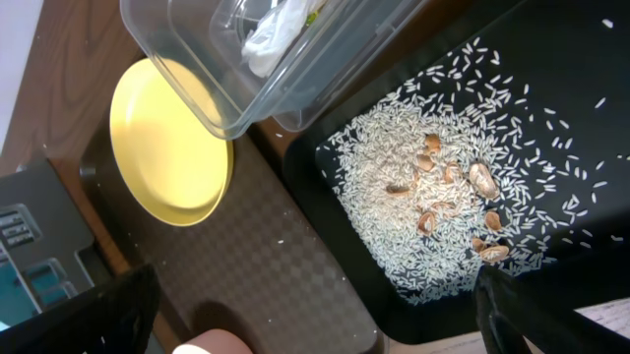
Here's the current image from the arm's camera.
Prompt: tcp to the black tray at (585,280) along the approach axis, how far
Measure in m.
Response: 0.090

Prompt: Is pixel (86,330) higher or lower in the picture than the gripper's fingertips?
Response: lower

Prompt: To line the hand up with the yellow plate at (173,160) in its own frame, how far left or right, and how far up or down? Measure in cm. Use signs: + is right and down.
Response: [-16.4, 6.8]

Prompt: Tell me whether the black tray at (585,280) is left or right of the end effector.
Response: right

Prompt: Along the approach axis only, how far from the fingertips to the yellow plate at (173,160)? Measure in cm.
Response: 27.4

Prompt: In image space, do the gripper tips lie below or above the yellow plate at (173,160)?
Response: below

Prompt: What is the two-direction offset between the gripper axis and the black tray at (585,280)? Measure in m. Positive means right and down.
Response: [0.178, 0.078]

